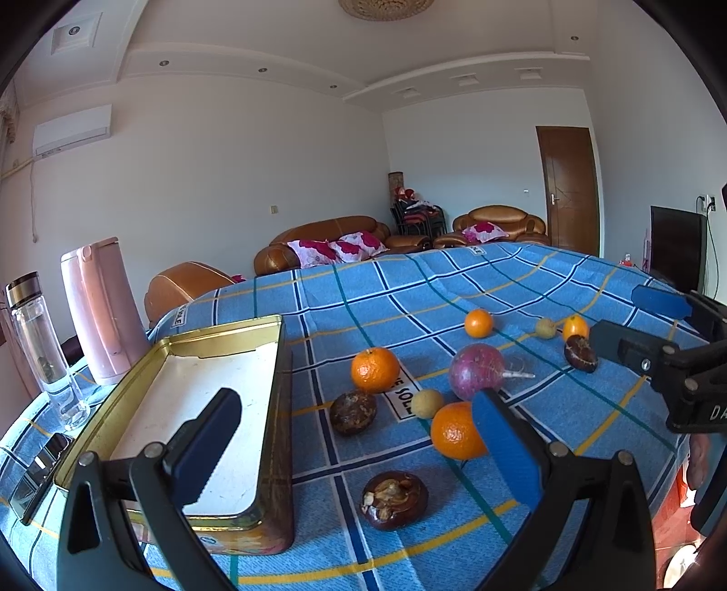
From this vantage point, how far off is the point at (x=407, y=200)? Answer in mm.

4035

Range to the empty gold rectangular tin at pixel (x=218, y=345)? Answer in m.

0.357

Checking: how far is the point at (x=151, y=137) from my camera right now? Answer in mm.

1619

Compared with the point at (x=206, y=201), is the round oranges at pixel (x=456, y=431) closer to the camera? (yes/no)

Yes

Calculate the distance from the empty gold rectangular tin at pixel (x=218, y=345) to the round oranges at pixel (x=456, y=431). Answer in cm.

32.9

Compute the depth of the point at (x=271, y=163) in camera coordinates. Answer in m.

2.701

